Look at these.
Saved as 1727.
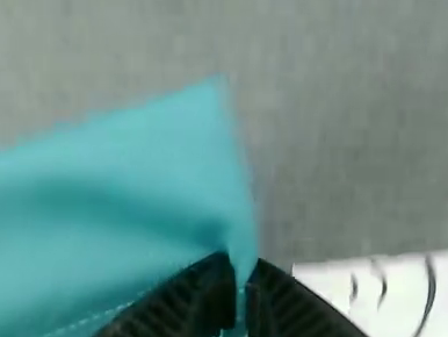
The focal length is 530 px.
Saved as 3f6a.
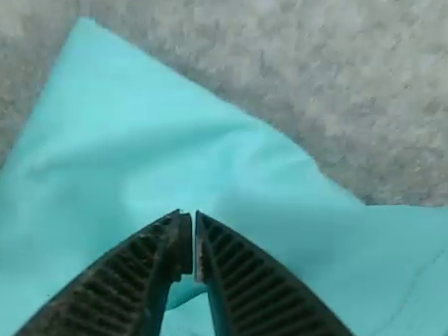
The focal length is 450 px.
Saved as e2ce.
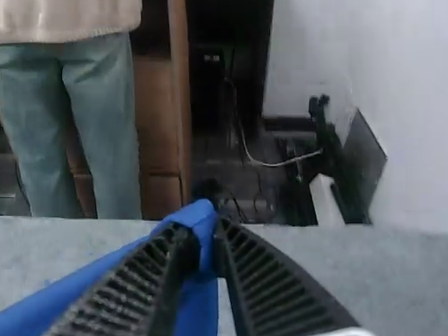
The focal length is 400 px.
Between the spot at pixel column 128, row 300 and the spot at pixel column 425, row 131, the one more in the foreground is the spot at pixel column 128, row 300.
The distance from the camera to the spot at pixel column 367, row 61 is 1.193 meters.
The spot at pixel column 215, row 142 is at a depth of 1.815 meters.
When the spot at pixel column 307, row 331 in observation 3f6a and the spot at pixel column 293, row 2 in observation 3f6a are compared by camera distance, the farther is the spot at pixel column 293, row 2 in observation 3f6a.
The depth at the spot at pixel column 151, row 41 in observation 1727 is 0.313 meters.
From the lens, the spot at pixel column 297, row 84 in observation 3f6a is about 0.163 meters away.
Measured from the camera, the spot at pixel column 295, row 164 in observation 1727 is 0.290 meters away.
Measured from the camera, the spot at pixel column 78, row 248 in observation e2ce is 0.461 meters away.
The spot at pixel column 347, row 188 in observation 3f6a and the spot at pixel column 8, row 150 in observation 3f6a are 0.128 meters apart.
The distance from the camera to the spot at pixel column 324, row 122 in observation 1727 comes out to 0.293 meters.
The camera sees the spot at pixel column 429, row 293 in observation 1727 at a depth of 0.259 meters.
